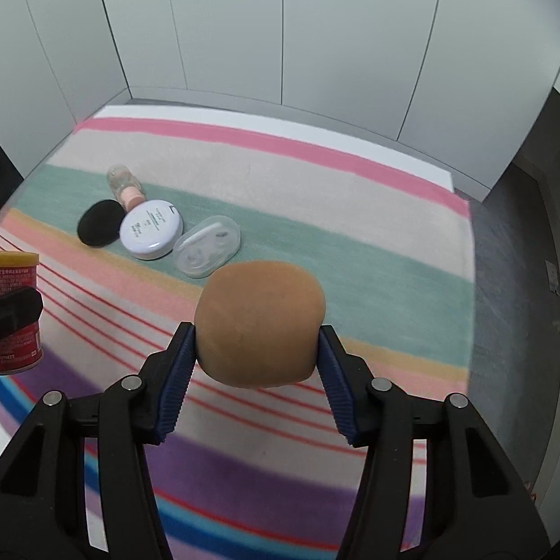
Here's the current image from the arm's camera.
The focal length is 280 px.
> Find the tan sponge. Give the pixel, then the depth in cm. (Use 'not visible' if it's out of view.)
column 259, row 326, 11 cm
